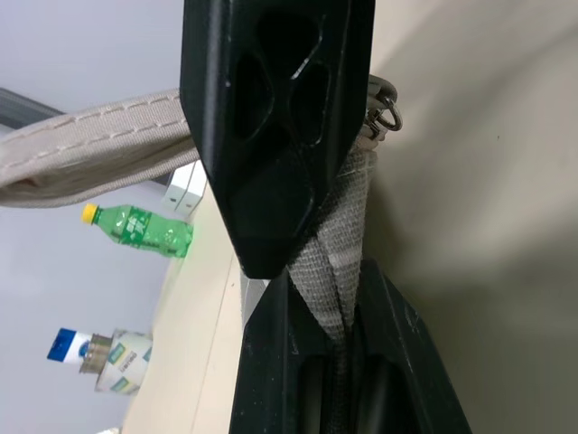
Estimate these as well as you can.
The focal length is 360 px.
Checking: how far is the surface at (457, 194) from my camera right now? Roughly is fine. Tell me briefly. I'd say 5 inches.
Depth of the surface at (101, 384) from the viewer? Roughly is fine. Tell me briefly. It's roughly 20 inches from the lens.
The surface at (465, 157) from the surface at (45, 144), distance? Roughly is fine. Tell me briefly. Looks like 5 inches.
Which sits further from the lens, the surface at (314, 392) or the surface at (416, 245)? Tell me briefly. The surface at (416, 245) is further away.
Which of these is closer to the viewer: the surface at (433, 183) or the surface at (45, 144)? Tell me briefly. I'd say the surface at (45, 144).
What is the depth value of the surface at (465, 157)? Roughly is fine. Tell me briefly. Depth: 5 inches.
